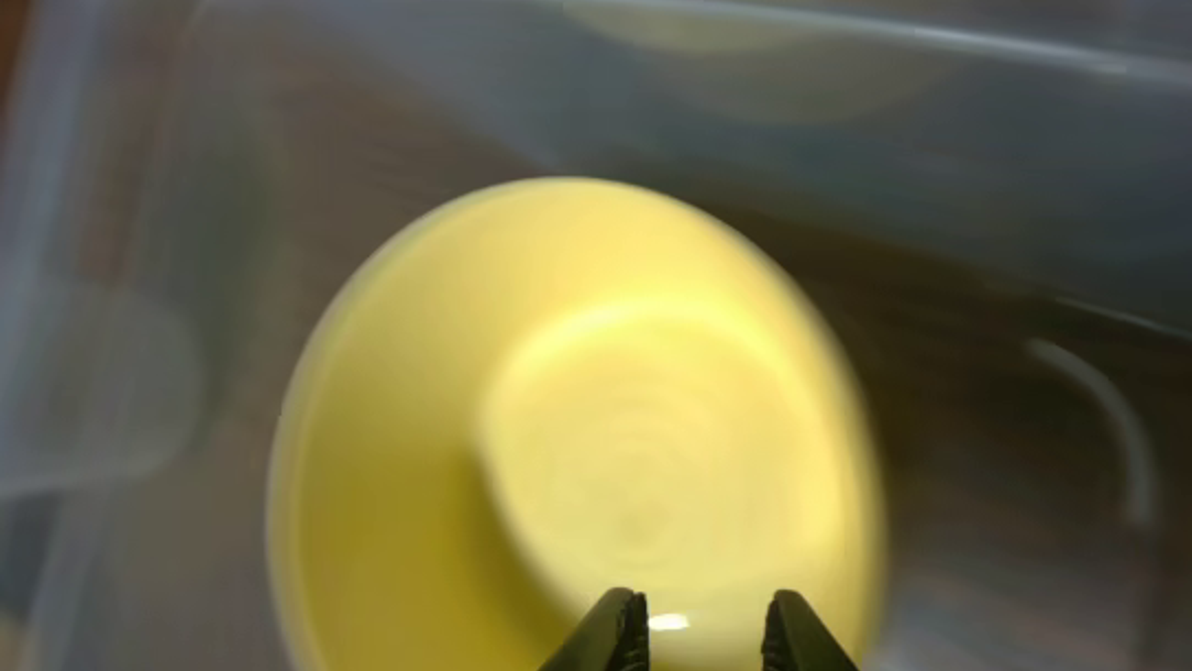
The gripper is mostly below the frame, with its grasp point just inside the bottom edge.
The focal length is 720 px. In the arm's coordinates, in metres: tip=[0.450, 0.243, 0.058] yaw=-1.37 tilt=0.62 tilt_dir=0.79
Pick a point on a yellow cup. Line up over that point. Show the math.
Yellow cup: at (575, 421)
Going straight down, the gripper lands at: (789, 583)
Offset right in the image ≈ -0.044 m
Offset up in the image ≈ 0.033 m
Image right, in the arm's axes = (cos(yaw), sin(yaw)) = (cos(-1.37), sin(-1.37)) = (0.199, -0.980)
Image up, in the arm's axes = (-sin(yaw), cos(yaw)) = (0.980, 0.199)
Move = offset right * image right + offset up * image up = -0.044 * (0.199, -0.980) + 0.033 * (0.980, 0.199) = (0.024, 0.050) m
Goal = tip + move = (0.450, 0.243) + (0.024, 0.050) = (0.474, 0.293) m
Distance to move = sqrt(0.024^2 + 0.050^2) = 0.055 m
Lined up before moving (within 0.02 m)? 0.055 >= 0.02, so no
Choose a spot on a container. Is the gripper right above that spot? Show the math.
Container: at (1078, 177)
Going straight down, the gripper lands at: (789, 583)
Offset right in the image ≈ 0.054 m
Offset up in the image ≈ 0.080 m
Image right, in the arm's axes = (cos(yaw), sin(yaw)) = (cos(-1.37), sin(-1.37)) = (0.199, -0.980)
Image up, in the arm's axes = (-sin(yaw), cos(yaw)) = (0.980, 0.199)
Move = offset right * image right + offset up * image up = 0.054 * (0.199, -0.980) + 0.080 * (0.980, 0.199) = (0.089, -0.037) m
Goal = tip + move = (0.450, 0.243) + (0.089, -0.037) = (0.539, 0.206) m
Distance to move = sqrt(0.089^2 + (-0.037)^2) = 0.096 m
Lined up (within 0.02 m)? 0.096 >= 0.02, so no
